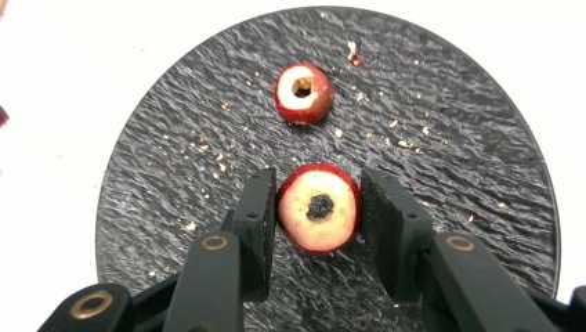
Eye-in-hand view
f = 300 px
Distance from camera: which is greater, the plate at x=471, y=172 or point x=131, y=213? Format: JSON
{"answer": "point x=131, y=213"}
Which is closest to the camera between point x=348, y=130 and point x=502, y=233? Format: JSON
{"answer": "point x=502, y=233"}
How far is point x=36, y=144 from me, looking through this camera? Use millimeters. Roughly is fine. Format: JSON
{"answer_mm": 206}
